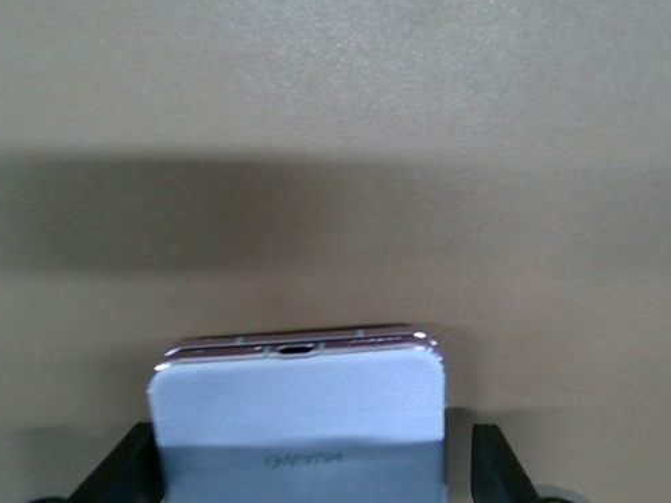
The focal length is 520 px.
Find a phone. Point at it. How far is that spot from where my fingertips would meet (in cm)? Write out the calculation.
Where the fingertips would meet: pixel (319, 436), depth ≈ 16.4 cm
Phone: pixel (301, 438), depth ≈ 13.3 cm
Forward = object depth - fingertip depth = 13.3 - 16.4 = -3.1 cm
Right of the fingertips ≈ -0.3 cm
Down from the fingertips ≈ -1.1 cm
Total distance = √(forward² + right² + down²) = √((-3.1)² + (-0.3)² + (-1.1)²) = 3.3 cm
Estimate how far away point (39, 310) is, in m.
0.133
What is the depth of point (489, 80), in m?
0.131
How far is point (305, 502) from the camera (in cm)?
13.7
